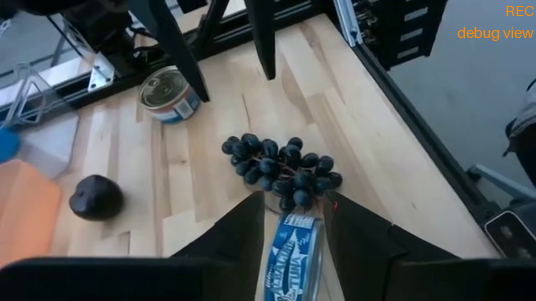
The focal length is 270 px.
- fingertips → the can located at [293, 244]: 4.1in
